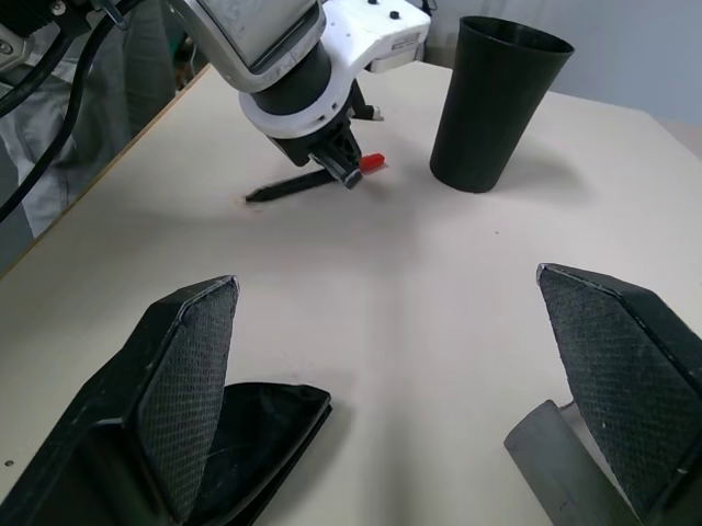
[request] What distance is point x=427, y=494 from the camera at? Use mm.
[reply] Around 167 mm.
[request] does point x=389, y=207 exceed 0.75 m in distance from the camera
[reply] Nope.
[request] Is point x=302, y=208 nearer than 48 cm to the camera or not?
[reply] Yep.
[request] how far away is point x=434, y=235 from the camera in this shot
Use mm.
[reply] The camera is 298 mm from point x=434, y=235.
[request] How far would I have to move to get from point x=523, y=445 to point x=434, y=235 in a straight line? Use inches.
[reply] 6.1 in
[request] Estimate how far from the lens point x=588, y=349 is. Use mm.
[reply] Looks like 81 mm.
